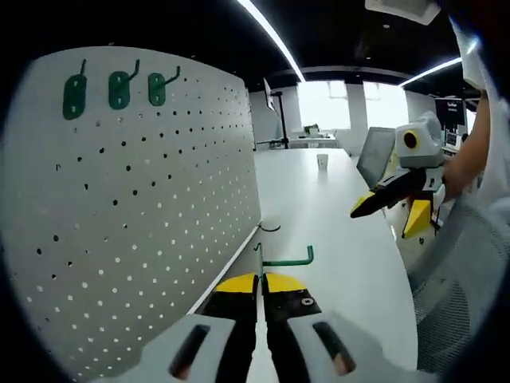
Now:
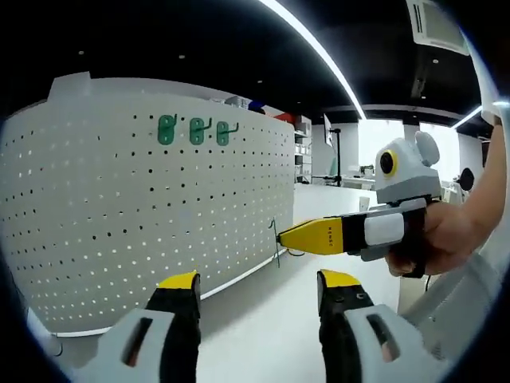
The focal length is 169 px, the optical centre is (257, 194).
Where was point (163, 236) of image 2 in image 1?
[104, 265]
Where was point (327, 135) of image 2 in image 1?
[269, 99]
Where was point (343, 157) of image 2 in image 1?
[287, 120]
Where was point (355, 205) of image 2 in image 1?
[313, 164]
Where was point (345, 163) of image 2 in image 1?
[289, 126]
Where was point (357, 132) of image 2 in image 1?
[297, 95]
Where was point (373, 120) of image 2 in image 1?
[313, 82]
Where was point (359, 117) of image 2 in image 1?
[298, 80]
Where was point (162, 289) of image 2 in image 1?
on the gripper
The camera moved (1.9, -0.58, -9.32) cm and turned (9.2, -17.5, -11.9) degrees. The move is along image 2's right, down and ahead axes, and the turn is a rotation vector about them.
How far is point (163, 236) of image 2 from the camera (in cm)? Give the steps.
In image 1: (104, 265)
Lens distortion: too large to triangulate
Depth: about 22.4 cm
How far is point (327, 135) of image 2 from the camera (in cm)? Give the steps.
In image 1: (269, 99)
Lens distortion: too large to triangulate
Depth: about 189.4 cm
